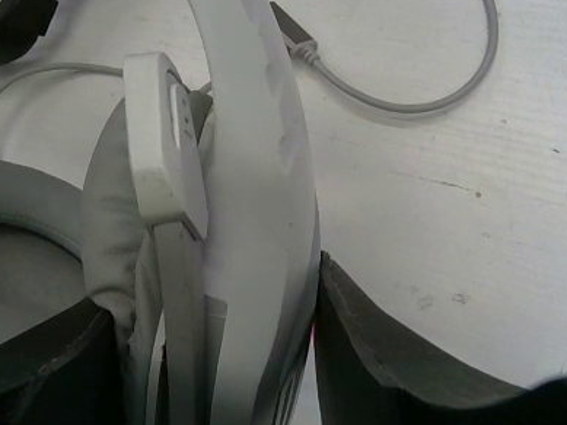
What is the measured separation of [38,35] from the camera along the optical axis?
1.106 feet

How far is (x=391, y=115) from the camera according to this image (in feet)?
0.915

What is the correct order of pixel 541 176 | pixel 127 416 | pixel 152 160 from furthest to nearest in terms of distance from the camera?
pixel 541 176, pixel 127 416, pixel 152 160

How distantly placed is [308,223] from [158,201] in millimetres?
32

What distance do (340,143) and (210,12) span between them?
7.63 inches

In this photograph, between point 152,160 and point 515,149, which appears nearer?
point 152,160

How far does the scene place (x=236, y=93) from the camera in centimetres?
10.1

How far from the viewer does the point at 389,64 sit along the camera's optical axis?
280 mm

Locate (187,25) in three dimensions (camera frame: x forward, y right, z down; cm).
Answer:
(32.2, -5.5, -10.7)

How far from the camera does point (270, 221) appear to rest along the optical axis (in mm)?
103

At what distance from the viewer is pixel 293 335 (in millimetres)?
112

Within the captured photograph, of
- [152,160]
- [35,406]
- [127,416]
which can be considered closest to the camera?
[35,406]

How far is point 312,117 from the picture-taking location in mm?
293

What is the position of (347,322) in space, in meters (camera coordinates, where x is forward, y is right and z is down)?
(0.102, 0.011, 0.020)

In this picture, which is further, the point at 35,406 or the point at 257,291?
the point at 257,291

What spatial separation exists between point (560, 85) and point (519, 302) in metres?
0.097

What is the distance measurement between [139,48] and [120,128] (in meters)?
0.243

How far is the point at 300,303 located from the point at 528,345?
179 mm

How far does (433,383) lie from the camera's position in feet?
0.238

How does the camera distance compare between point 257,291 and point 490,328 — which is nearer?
point 257,291

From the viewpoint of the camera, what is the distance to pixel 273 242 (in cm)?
10.3

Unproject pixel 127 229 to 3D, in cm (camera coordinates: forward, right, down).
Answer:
(10.2, -2.8, 0.3)

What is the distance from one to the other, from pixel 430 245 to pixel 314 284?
0.533 feet
